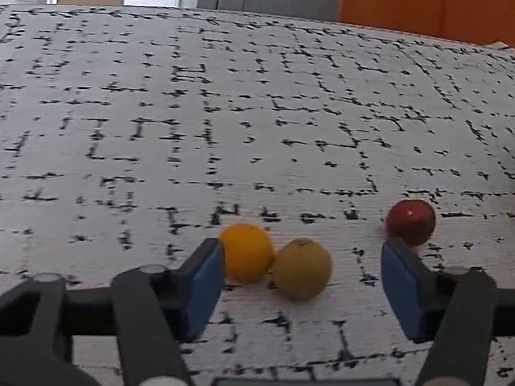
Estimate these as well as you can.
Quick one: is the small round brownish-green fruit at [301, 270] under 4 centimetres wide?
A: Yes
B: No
A
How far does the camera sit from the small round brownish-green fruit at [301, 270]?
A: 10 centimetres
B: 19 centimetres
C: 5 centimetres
B
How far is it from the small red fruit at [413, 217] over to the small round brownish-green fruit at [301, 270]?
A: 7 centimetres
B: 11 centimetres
A
